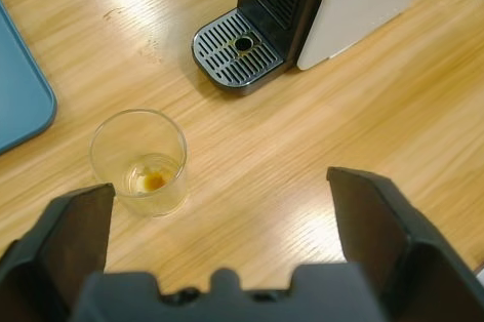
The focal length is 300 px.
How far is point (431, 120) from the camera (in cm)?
34.0
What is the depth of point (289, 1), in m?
0.262
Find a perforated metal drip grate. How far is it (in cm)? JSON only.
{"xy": [229, 48], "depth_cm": 32.0}
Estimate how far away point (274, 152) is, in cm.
32.1
